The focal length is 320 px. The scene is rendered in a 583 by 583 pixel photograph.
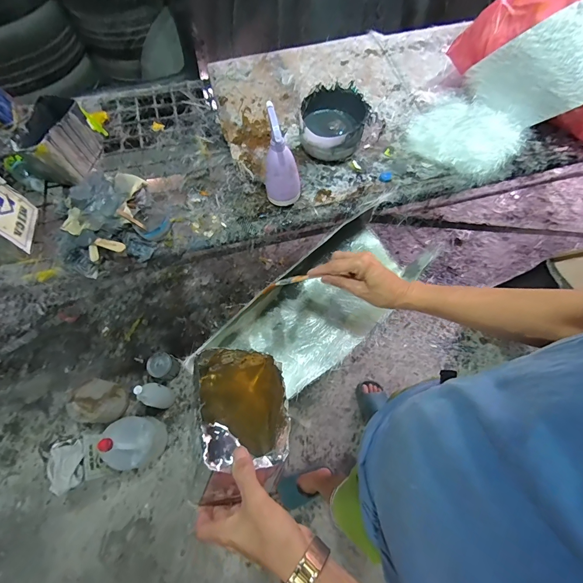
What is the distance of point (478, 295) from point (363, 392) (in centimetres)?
98.6

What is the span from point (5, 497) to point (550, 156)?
2.120 metres

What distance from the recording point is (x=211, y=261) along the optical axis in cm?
153.4

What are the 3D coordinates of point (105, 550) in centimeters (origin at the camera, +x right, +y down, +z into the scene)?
(-65.5, 91.3, 114.4)

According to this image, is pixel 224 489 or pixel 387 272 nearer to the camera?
pixel 224 489

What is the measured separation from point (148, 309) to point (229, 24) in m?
1.268

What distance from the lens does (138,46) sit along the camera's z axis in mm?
1533

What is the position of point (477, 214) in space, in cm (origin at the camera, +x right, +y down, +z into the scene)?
(97.3, -40.5, 170.4)

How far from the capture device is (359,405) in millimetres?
1350

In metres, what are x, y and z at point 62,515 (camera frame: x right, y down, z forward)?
(-0.838, 0.817, 1.188)

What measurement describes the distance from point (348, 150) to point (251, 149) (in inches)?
10.57

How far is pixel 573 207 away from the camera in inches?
68.57

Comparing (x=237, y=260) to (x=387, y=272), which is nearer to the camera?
(x=387, y=272)

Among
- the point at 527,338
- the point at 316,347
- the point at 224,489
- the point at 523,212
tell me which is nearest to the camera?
the point at 224,489

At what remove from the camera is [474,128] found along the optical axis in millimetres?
859

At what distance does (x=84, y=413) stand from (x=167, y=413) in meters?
0.291

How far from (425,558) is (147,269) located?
75.7cm

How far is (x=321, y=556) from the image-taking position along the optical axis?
0.313m

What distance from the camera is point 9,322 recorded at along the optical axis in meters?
1.448

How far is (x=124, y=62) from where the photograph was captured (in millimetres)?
1590

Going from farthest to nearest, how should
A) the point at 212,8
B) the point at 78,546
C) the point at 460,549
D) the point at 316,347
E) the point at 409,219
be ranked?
the point at 212,8, the point at 78,546, the point at 409,219, the point at 316,347, the point at 460,549

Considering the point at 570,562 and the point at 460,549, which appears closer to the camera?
the point at 570,562

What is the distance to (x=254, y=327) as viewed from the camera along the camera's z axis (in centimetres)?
58.3
